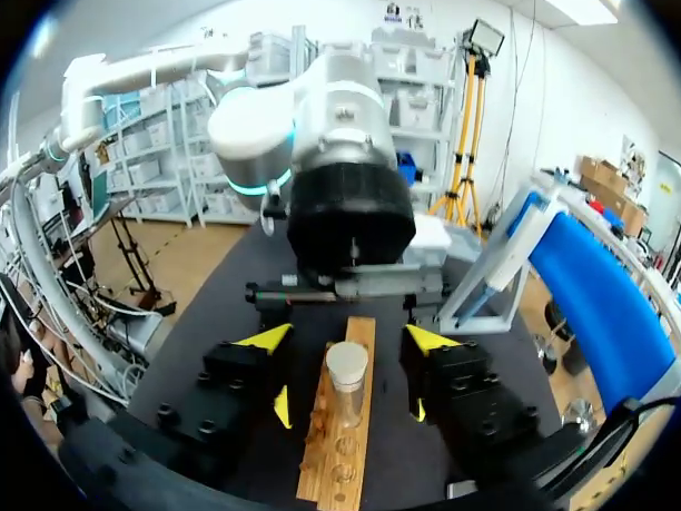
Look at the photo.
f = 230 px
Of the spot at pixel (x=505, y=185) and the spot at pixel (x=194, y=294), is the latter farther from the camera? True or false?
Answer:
False
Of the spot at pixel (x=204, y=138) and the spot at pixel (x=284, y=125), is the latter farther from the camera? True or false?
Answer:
False
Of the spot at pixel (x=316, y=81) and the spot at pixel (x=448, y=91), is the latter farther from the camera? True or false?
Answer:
True
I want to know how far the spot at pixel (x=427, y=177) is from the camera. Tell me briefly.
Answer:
1.74 m.
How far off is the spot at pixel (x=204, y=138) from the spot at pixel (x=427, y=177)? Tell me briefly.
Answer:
Best guess: 2.00 m.
